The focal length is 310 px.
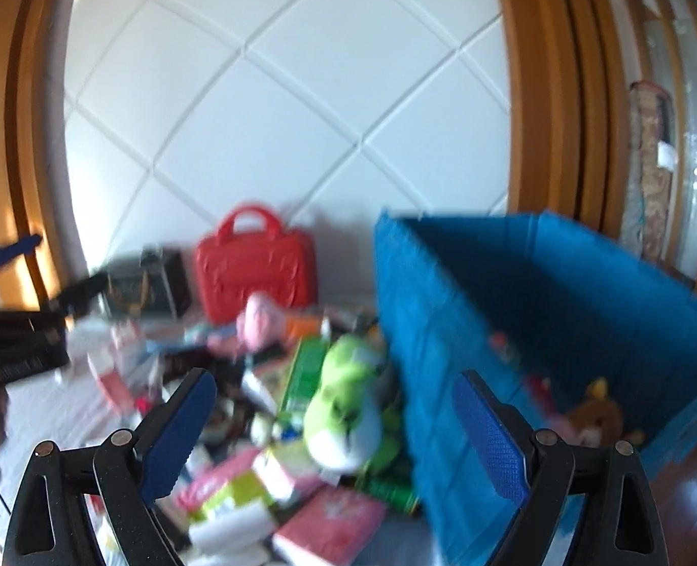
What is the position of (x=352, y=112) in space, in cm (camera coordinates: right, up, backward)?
(1.4, 44.7, -73.4)

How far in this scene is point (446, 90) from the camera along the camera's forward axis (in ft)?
2.365

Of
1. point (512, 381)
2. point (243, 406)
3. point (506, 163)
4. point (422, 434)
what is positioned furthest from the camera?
point (506, 163)

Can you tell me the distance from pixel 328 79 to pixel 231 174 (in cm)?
36.4

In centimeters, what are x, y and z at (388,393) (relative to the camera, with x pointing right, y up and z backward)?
(5.5, -14.8, -39.9)

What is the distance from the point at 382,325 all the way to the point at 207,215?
58.8 centimetres

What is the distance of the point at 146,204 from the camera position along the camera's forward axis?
2.511 feet

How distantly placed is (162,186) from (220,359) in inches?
22.16

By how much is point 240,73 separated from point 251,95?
7.5cm

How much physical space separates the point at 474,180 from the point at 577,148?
1.150ft

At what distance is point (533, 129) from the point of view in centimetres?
67.4

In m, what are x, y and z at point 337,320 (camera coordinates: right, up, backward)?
(-0.025, -0.082, -0.677)

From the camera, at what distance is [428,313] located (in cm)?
28.0

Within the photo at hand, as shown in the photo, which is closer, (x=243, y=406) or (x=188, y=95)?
(x=243, y=406)

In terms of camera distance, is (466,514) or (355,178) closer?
(466,514)

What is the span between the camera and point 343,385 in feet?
1.113

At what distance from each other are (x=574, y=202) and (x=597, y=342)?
0.511 metres

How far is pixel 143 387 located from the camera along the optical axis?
0.544 metres

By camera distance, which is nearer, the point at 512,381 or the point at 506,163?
the point at 512,381

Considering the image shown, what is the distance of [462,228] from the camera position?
0.609 meters

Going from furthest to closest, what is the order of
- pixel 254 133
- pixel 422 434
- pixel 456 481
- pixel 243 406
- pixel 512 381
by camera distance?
1. pixel 254 133
2. pixel 243 406
3. pixel 422 434
4. pixel 456 481
5. pixel 512 381

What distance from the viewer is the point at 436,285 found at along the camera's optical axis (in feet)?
0.957

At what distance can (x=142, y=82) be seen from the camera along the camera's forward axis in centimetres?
60.8
